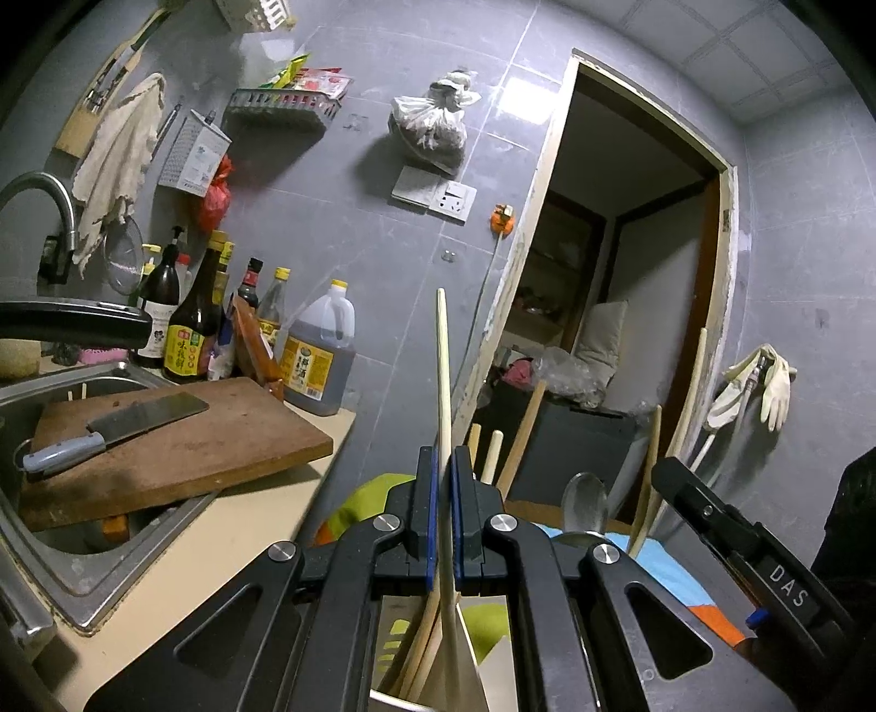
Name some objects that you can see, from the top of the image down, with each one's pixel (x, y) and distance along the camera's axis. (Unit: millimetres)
dark glass bottle: [247, 290], 599 mm
dark glass bottle: [159, 296], 431 mm
dark glass bottle: [193, 328], 446 mm
clear plastic jug: [317, 354], 586 mm

